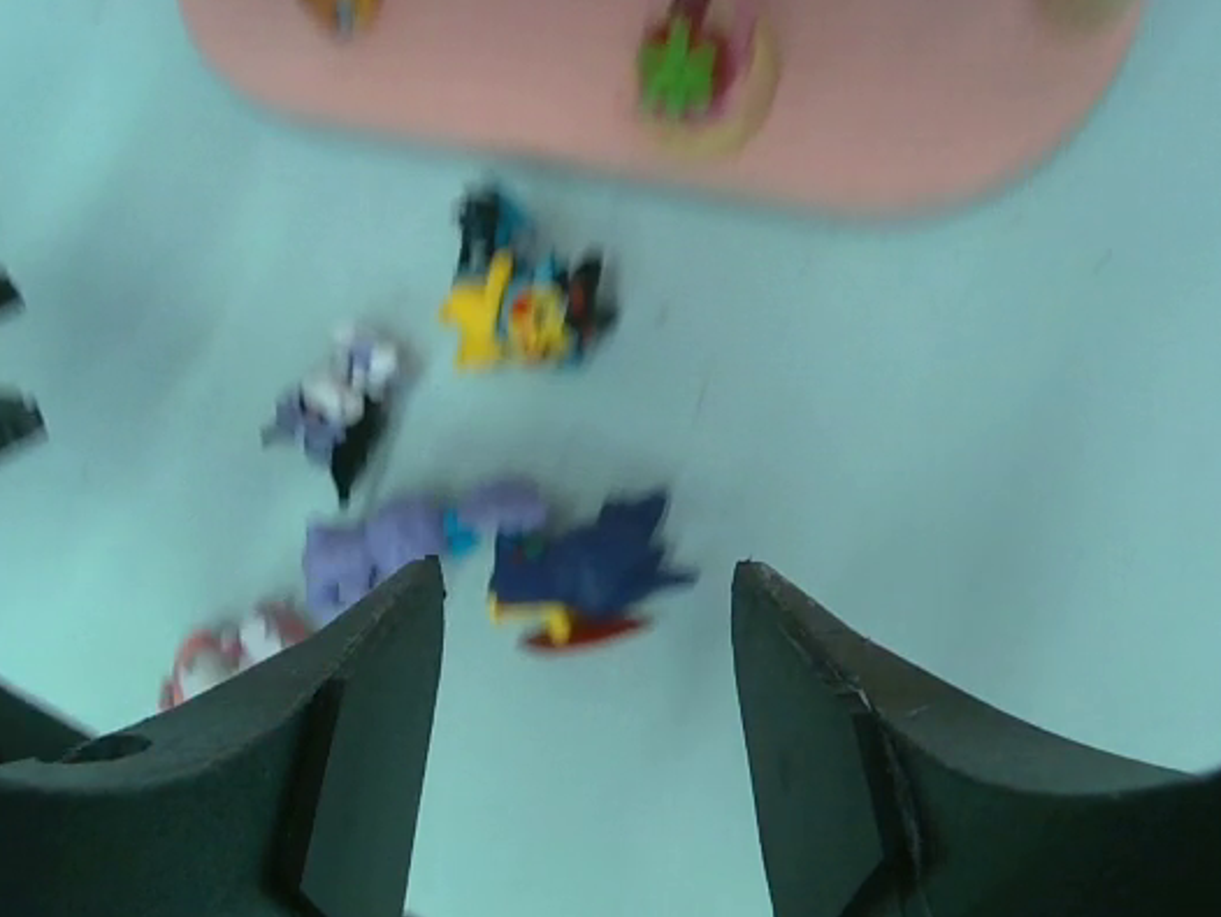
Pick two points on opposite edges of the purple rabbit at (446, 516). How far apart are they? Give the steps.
Actual span ≈ 8.8 cm
Edges: (306, 580), (526, 481)
Span in pixels = √((526 − 306)² + (580 − 481)²) = 241 px
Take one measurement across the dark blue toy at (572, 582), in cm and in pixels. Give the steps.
Actual span ≈ 6.3 cm
Edges: (493, 609), (664, 551)
Span in pixels = √((664 − 493)² + (609 − 551)²) = 181 px
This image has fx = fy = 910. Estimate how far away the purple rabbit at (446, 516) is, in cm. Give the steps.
Distance from the camera = focal length × actual span ÷ span in pixels = 910 × 8.8 ÷ 241 = 33.2 cm
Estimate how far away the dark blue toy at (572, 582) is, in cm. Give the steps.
Distance from the camera = focal length × actual span ÷ span in pixels = 910 × 6.3 ÷ 181 = 31.7 cm
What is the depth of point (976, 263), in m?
0.329
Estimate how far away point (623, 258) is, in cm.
36.0
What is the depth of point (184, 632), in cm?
37.7
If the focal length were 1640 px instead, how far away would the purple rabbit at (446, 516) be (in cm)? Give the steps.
Distance from the camera = focal length × actual span ÷ span in pixels = 1640 × 8.8 ÷ 241 = 59.9 cm
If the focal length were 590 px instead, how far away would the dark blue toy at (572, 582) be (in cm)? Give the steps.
Distance from the camera = focal length × actual span ÷ span in pixels = 590 × 6.3 ÷ 181 = 20.5 cm
